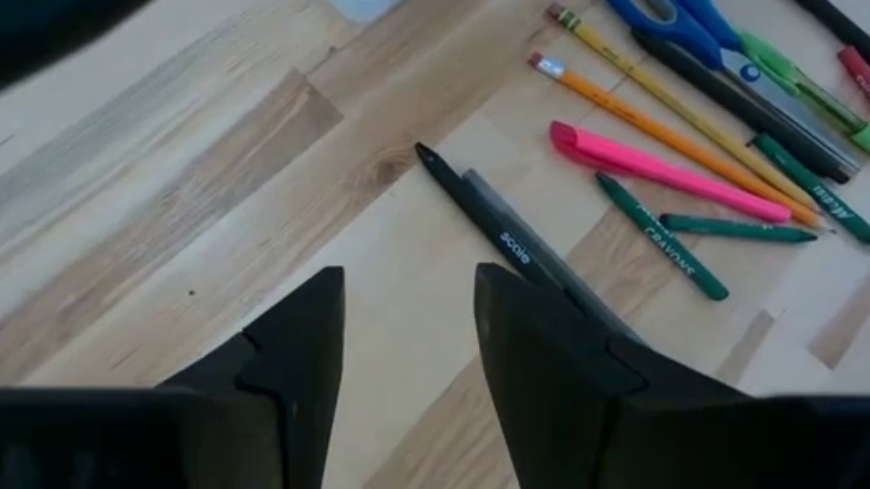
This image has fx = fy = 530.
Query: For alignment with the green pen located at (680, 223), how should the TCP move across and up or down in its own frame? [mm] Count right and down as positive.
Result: (156, 53)
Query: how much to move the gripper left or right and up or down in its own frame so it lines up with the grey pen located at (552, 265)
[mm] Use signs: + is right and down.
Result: (83, 66)
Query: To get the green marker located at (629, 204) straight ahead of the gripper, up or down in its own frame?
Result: down
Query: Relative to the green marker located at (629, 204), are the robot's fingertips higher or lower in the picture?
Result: Lower.
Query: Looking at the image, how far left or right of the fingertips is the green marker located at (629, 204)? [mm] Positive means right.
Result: 129
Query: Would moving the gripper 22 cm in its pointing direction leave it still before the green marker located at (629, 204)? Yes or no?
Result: No.
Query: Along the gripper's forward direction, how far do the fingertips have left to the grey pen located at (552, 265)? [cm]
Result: 14.2
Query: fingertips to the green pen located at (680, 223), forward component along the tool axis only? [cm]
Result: 16.3
